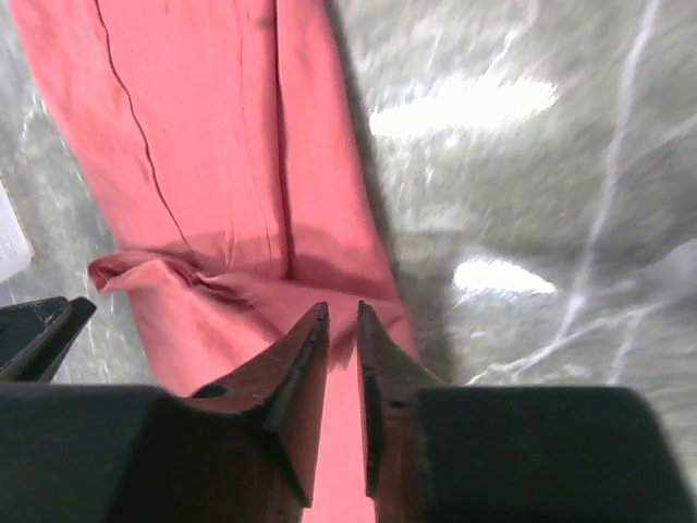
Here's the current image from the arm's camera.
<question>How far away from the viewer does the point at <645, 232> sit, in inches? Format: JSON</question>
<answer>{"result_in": 5.3}</answer>
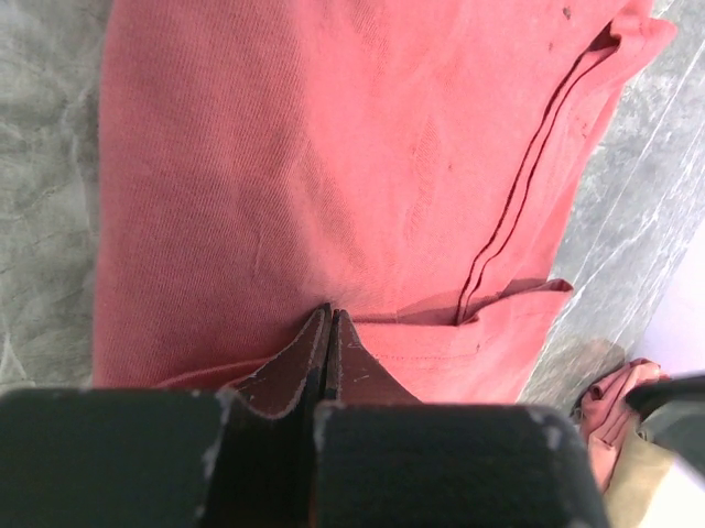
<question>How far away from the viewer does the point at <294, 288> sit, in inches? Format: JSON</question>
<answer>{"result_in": 5.2}</answer>
